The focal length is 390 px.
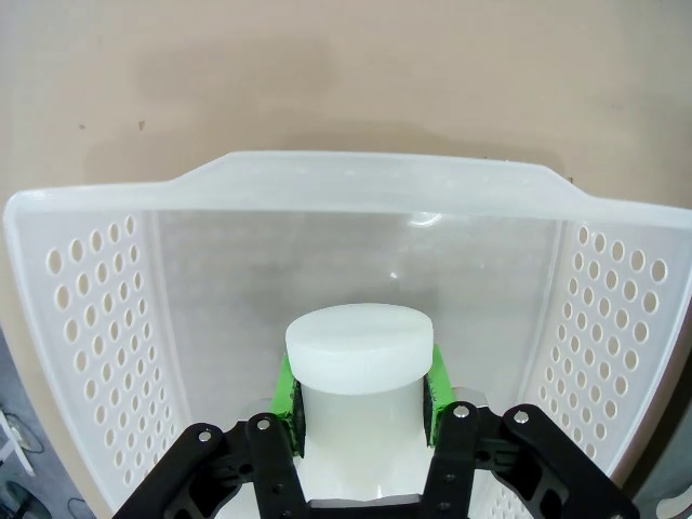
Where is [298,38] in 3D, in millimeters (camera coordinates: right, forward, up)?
(-18, 133, 87)

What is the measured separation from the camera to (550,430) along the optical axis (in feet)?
0.295

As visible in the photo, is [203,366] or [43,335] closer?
[43,335]

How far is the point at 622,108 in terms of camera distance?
142 millimetres

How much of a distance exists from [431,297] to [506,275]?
0.117 feet

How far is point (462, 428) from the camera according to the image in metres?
0.097

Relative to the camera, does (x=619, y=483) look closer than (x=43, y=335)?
No

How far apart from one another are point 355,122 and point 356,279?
2.52 inches

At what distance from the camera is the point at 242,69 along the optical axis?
136 millimetres

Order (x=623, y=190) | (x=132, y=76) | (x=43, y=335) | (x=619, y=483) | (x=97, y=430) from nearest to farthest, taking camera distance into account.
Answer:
(x=43, y=335) < (x=97, y=430) < (x=132, y=76) < (x=623, y=190) < (x=619, y=483)

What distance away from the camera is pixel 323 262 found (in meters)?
0.161

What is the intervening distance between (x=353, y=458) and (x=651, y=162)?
196 mm

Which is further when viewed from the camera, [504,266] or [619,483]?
[619,483]

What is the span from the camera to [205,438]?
9.6 cm

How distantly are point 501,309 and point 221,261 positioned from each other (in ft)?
0.417

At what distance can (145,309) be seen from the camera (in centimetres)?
15.4

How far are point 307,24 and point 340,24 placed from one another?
1.3 cm

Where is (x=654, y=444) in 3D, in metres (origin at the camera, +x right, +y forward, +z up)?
(0.244, 0.213, -0.143)

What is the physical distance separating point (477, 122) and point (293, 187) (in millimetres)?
103

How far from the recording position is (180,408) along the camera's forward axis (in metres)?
0.182

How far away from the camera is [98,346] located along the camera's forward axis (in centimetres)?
11.8

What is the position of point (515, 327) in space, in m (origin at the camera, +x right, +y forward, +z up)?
(0.082, 0.174, -0.030)

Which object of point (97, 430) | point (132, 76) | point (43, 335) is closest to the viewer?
point (43, 335)
